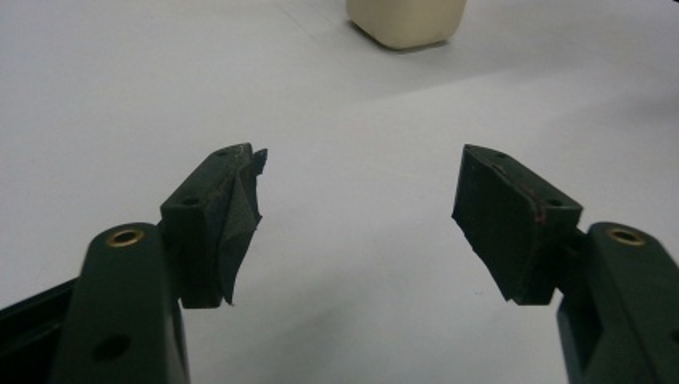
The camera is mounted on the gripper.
(1) From this vantage point, how far off is the cup seen at (x=409, y=21)? [centimetres]
Solution: Around 26.2cm.
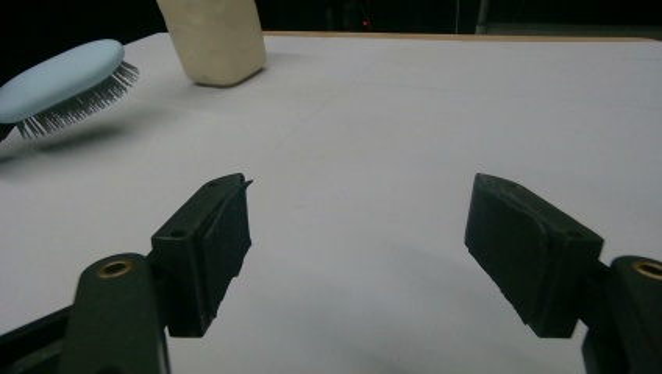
(2) From this vantage point, how far off is the hairbrush seen at (x=63, y=77)? [centimetres]
Solution: Around 27.0cm.
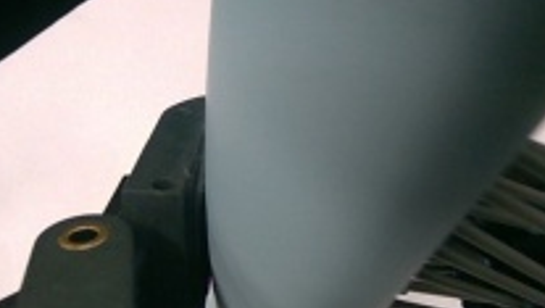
(3) From this vantage point, how far off is pixel (x=167, y=251)? [centimetres]
Solution: Around 7.8cm.
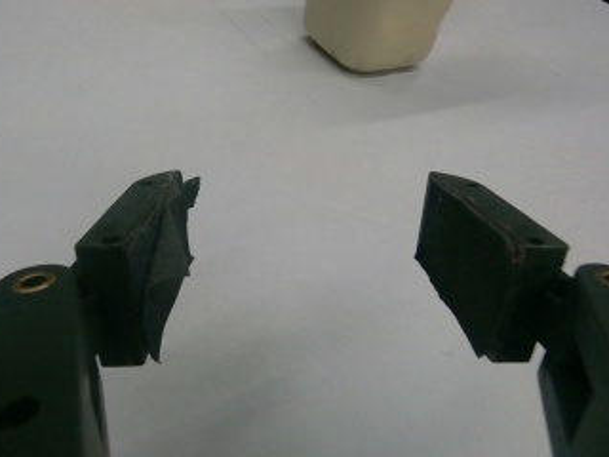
(4) From this vantage point, how far off is the cup seen at (x=375, y=33)? [centimetres]
Solution: Around 27.1cm.
